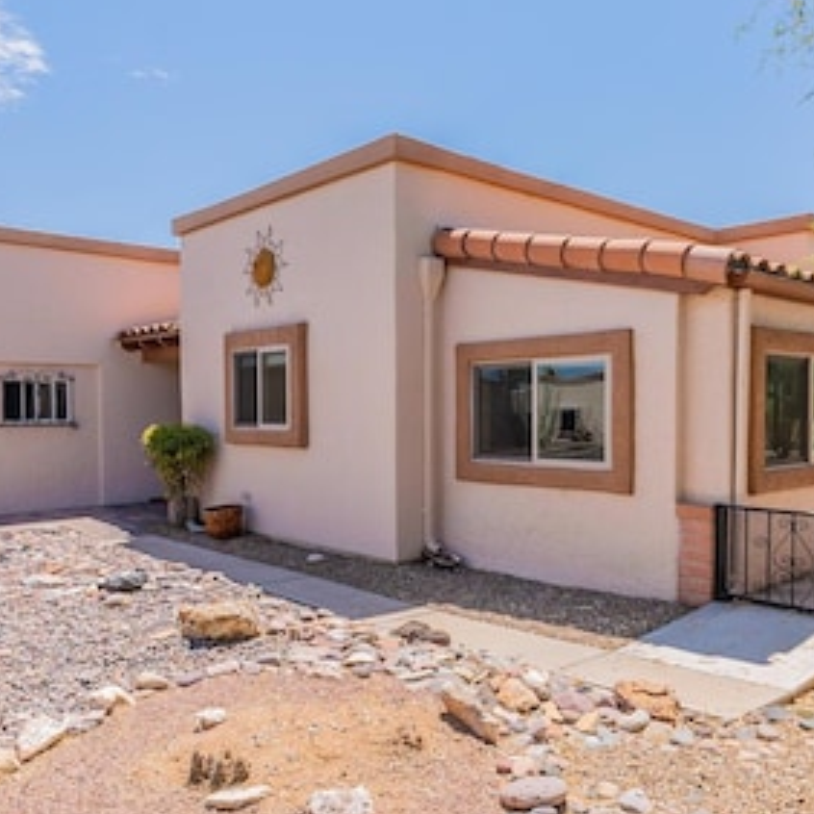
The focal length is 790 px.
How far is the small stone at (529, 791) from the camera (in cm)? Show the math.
Endpoints: (499, 797), (568, 788)
True size ~ 34.9 cm
Apparent size = sqrt((568 - 499)**2 + (797 - 788)**2) = 70 px
Distance from the camera = focal length * true size / apparent size = 790 * 34.9 / 70 = 393.9 cm
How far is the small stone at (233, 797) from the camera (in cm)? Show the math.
Endpoints: (204, 803), (272, 790)
True size ~ 34.5 cm
Apparent size = sqrt((272 - 204)**2 + (803 - 790)**2) = 69 px
Distance from the camera = focal length * true size / apparent size = 790 * 34.5 / 69 = 395.0 cm
